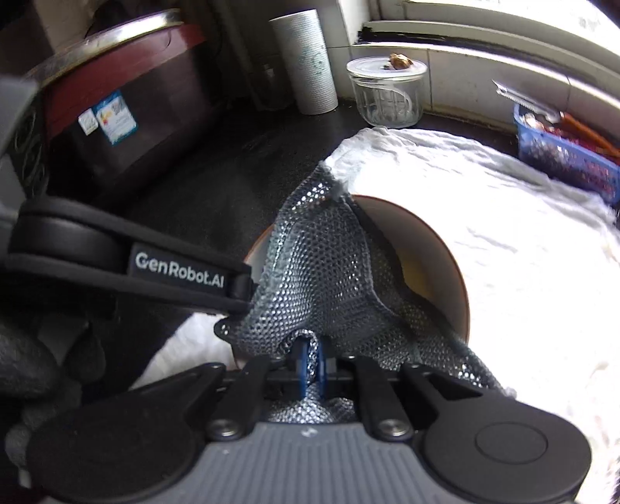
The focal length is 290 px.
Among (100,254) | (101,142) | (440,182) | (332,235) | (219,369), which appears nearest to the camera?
(100,254)

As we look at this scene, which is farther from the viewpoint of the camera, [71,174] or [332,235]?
[71,174]

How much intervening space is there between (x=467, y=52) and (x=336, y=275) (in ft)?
1.217

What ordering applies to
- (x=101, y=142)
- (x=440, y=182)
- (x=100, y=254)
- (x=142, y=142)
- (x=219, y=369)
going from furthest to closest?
(x=142, y=142)
(x=101, y=142)
(x=440, y=182)
(x=219, y=369)
(x=100, y=254)

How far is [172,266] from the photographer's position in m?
0.079

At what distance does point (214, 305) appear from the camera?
0.092 m

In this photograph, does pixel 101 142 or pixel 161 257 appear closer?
pixel 161 257

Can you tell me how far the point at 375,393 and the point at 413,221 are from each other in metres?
0.070

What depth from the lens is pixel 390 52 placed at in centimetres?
31.7

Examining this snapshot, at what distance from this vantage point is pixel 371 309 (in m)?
0.119

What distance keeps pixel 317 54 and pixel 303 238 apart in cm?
37.8

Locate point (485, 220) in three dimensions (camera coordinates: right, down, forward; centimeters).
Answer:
(14.8, -4.5, 21.0)

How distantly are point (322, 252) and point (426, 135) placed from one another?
0.281m

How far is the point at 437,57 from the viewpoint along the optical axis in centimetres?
27.9

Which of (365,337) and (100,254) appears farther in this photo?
(365,337)

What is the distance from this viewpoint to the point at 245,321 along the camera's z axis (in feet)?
0.363

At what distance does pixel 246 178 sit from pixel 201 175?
8.7 cm

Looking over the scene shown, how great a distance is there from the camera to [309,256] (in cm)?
11.9

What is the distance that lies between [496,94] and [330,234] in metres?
0.349

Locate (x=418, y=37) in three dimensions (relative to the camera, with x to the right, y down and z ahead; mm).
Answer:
(164, -356, 305)

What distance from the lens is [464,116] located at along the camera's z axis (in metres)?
0.319

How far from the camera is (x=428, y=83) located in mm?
319

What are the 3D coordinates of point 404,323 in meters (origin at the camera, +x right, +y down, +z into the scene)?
(0.040, 0.021, 0.116)
